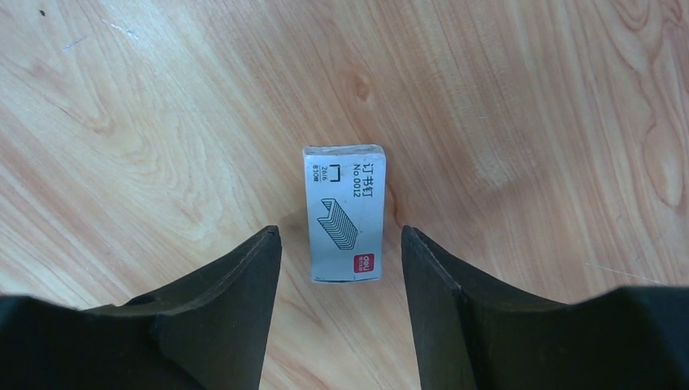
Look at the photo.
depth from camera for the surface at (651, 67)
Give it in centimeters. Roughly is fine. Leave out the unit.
14
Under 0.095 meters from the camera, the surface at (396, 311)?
no
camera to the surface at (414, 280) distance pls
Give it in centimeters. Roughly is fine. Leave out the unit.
12
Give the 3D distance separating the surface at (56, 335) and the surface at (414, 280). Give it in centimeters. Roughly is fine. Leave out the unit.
10
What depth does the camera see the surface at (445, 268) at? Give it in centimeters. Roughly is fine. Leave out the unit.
9
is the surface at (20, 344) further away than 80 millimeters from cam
no
